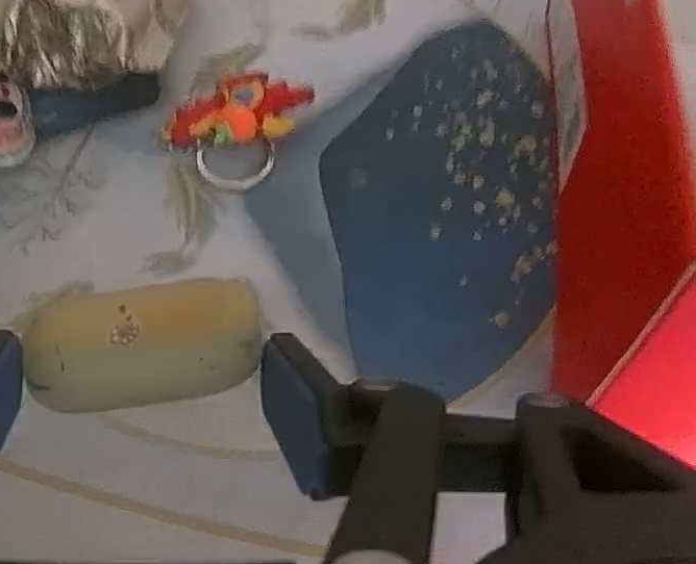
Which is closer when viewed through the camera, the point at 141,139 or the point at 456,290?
the point at 456,290

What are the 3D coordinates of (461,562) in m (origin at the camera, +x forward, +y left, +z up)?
(0.219, -0.037, -0.082)

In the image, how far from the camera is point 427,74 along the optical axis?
31.7 centimetres

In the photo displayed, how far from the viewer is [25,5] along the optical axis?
264 millimetres

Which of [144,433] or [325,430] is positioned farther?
[144,433]

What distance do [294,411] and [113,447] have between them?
131 mm

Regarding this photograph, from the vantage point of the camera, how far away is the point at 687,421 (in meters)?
0.196

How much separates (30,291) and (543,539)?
0.754ft

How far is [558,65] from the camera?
0.300 m

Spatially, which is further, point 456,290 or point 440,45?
point 440,45

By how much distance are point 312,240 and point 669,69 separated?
0.141 meters

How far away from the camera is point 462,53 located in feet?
1.063

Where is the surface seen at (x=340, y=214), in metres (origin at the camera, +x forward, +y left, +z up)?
(0.279, 0.003, 0.024)

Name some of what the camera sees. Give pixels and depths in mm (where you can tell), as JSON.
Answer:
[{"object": "red box", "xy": [622, 105], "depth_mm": 202}, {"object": "blue mat", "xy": [445, 188], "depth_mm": 286}, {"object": "foil bag", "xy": [80, 27], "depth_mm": 271}, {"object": "orange ring toy", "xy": [237, 116]}, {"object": "pale yellow oblong case", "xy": [143, 360], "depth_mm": 146}]

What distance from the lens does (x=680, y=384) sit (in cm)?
17.8

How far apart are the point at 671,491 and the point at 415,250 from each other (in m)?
0.194

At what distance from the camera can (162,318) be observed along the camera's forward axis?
149 millimetres

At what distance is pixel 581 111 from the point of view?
254 mm
